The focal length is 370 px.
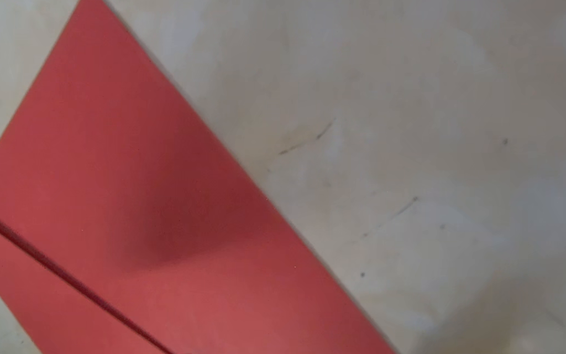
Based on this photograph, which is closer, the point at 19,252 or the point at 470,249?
the point at 470,249

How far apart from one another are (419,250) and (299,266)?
3.0cm

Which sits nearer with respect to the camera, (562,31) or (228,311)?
(562,31)

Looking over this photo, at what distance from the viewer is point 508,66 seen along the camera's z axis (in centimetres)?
9.0

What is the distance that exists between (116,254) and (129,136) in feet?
0.124

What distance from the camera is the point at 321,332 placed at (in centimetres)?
10.7

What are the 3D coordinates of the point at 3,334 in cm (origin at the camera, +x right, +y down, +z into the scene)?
(-11.7, 6.1, 13.6)

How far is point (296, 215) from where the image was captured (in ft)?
0.342

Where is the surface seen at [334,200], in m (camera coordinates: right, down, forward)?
(0.012, 0.006, 0.102)

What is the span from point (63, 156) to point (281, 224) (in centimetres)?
7.6

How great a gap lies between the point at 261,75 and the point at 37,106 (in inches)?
3.04

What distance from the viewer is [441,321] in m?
0.102

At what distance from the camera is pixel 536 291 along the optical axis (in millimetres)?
97

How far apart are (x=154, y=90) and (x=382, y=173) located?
0.216 ft

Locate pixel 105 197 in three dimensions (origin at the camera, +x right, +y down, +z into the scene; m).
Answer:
(-0.059, 0.006, 0.114)

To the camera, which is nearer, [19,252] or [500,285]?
[500,285]

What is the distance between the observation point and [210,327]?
0.376 feet

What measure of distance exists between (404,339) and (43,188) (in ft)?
0.398

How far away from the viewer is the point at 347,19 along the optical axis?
9.3 centimetres

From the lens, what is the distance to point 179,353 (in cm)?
11.9

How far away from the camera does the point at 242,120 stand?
102mm
